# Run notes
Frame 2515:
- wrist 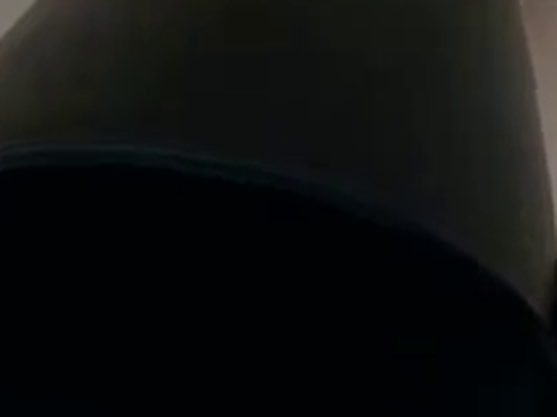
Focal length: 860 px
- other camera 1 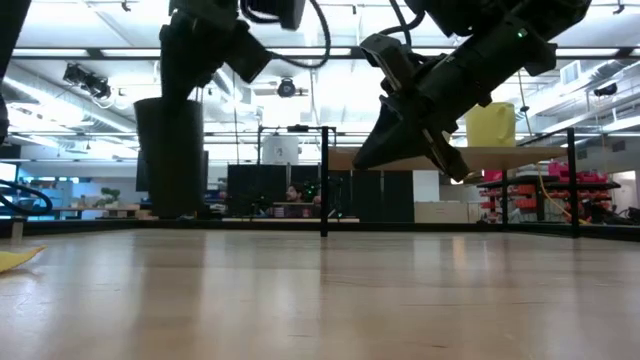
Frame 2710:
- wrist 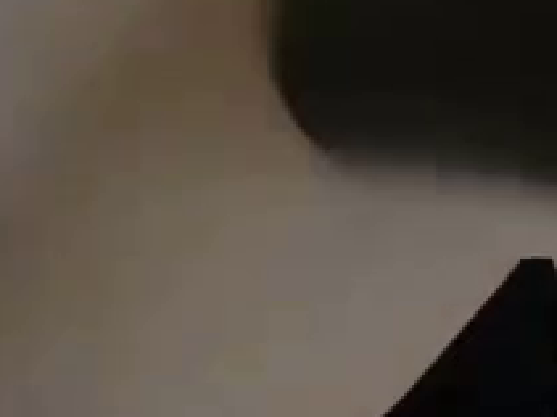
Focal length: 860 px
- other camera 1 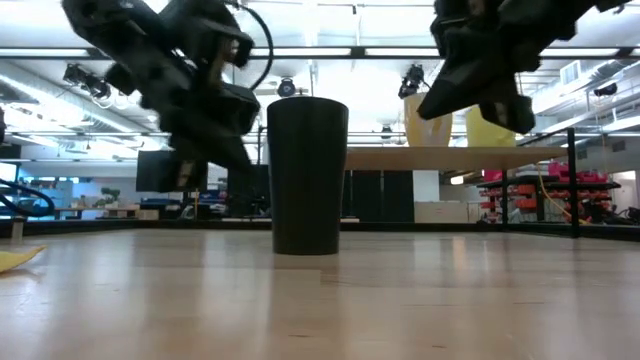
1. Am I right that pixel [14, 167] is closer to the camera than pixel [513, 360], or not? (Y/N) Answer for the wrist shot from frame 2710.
N
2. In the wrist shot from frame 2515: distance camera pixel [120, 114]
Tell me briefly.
About 74 mm from the camera.
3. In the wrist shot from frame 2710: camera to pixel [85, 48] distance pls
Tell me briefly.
144 mm.
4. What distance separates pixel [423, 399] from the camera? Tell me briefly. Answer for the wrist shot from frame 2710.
Depth: 67 mm.
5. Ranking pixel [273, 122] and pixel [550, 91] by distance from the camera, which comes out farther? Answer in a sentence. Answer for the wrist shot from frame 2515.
Pixel [550, 91] is farther.
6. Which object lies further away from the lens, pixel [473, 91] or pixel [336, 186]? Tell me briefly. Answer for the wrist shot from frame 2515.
Pixel [473, 91], I'd say.
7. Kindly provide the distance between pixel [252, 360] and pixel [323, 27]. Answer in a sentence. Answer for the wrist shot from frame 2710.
The distance is about 63 mm.
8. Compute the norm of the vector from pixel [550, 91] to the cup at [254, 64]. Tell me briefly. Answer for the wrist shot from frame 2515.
About 169 mm.
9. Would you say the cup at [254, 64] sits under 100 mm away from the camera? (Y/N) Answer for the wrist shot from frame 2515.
Y
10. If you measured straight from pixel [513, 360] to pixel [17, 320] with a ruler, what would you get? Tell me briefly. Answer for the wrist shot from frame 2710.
Just about 90 mm.
